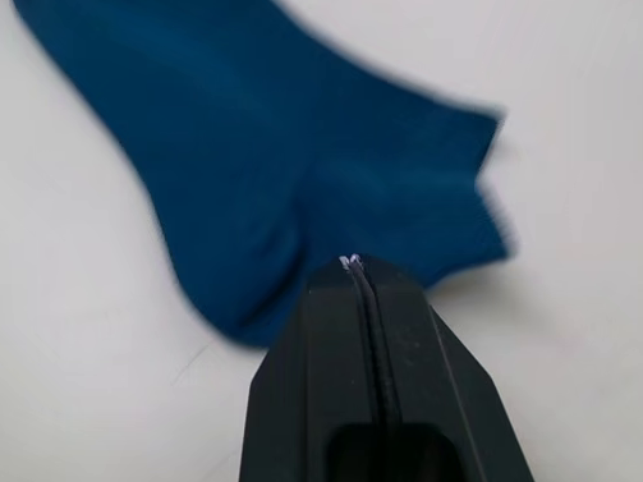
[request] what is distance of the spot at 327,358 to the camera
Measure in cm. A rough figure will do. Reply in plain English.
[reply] I'd say 7 cm.
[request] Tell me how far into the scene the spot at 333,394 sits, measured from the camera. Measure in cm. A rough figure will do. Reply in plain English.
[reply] It's roughly 6 cm from the lens.
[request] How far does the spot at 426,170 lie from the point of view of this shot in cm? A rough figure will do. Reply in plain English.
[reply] Somewhere near 14 cm.
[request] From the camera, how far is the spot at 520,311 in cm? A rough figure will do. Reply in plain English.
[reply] Approximately 12 cm.
